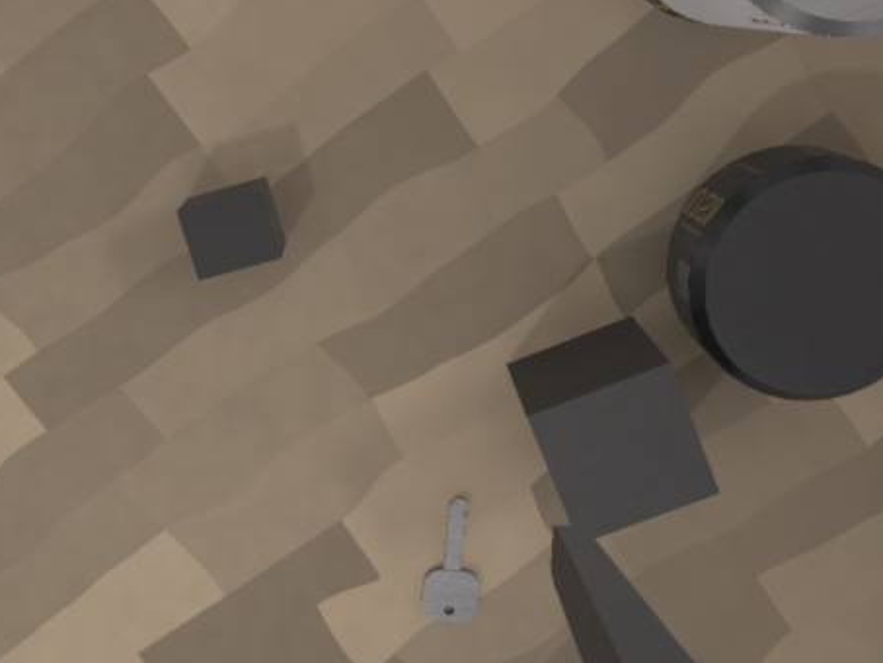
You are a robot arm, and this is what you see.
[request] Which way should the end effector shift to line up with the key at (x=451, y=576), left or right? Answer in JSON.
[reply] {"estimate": "right"}
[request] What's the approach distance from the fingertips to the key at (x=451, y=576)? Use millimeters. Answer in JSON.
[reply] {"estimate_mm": 286}
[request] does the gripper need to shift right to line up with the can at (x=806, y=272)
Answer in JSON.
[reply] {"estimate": true}
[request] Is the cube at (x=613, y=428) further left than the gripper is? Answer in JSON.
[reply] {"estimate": false}
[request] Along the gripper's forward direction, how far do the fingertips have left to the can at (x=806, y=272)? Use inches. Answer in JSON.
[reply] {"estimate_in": 9.7}
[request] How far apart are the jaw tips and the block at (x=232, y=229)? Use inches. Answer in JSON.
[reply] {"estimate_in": 10.4}
